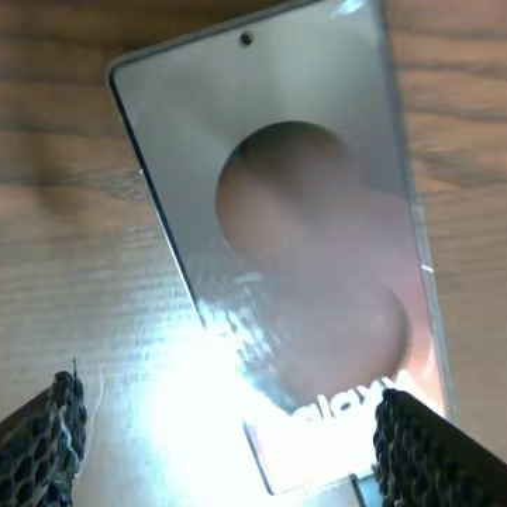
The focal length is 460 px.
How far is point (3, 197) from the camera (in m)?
0.133
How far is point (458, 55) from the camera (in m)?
0.145
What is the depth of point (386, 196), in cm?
14.6
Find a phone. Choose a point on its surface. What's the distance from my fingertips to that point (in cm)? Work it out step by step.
Where the fingertips would meet: pixel (234, 415), depth ≈ 9.5 cm
Phone: pixel (258, 99), depth ≈ 13.0 cm
Ahead = object depth − fingertip depth = 13.0 − 9.5 = 3.5 cm
Right of the fingertips ≈ 0.6 cm
Down from the fingertips ≈ -7.8 cm
Total distance = √(ahead² + right² + down²) = √(3.5² + 0.6² + (-7.8)²) = 8.6 cm
